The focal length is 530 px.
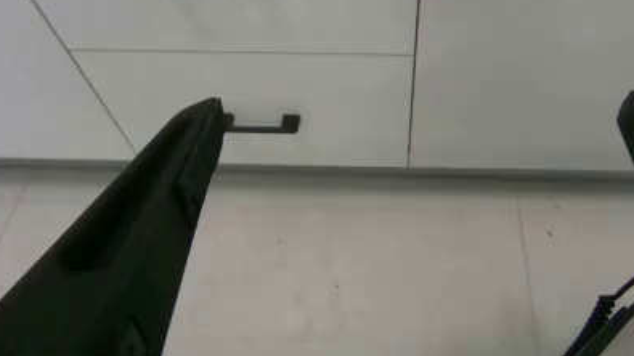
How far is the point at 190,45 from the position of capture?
1.840 feet

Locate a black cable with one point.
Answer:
(601, 318)

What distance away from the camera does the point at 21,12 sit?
0.562m

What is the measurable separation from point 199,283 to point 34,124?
295mm

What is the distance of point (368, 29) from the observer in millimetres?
508

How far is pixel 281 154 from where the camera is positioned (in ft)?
2.297

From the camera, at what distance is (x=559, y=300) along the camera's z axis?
0.689 meters

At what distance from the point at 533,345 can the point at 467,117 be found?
315 mm

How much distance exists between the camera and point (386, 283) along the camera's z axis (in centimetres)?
72.9

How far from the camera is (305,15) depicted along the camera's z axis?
1.657 feet

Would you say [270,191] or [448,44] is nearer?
[448,44]

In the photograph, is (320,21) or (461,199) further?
(461,199)

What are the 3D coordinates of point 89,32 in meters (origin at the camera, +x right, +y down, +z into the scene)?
(-0.234, -0.152, 0.571)

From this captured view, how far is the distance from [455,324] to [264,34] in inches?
17.44

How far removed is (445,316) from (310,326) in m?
0.179

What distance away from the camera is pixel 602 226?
0.730m

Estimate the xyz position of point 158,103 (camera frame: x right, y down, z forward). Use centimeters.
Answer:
(-18.4, -8.9, 64.5)

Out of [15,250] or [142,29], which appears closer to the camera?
[142,29]
